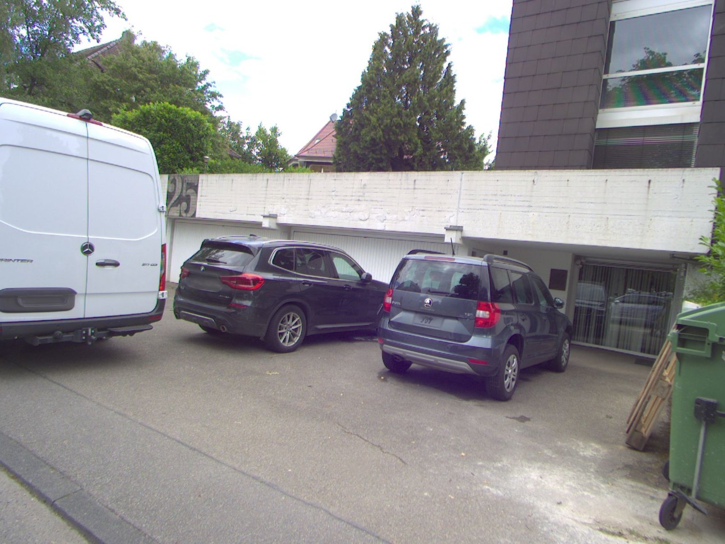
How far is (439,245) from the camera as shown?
10169 millimetres

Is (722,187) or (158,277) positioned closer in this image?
(722,187)

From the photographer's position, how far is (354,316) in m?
7.93

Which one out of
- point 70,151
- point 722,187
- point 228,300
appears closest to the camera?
point 722,187

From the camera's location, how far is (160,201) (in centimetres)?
564

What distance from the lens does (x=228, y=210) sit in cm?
1342

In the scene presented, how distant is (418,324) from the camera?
5.30 meters

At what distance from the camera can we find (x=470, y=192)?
912cm

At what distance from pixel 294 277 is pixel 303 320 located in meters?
0.66

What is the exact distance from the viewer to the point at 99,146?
16.5ft

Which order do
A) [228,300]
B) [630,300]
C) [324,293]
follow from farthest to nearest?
1. [630,300]
2. [324,293]
3. [228,300]

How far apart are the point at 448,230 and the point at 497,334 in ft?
14.5

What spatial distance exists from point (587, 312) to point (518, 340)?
237 inches

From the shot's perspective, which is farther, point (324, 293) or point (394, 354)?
point (324, 293)

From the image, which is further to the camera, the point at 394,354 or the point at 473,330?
the point at 394,354

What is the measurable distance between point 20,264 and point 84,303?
68 cm

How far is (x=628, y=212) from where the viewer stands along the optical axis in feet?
24.5

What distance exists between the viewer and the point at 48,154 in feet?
15.3

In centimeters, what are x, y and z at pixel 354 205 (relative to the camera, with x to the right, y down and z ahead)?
(-17, -154, 1080)

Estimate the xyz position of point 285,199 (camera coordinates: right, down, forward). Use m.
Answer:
(-2.02, -1.85, 12.09)

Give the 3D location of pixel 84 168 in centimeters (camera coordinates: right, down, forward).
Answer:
(-289, -103, 490)

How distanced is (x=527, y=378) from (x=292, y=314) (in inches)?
143

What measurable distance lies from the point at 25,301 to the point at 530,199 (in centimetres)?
774
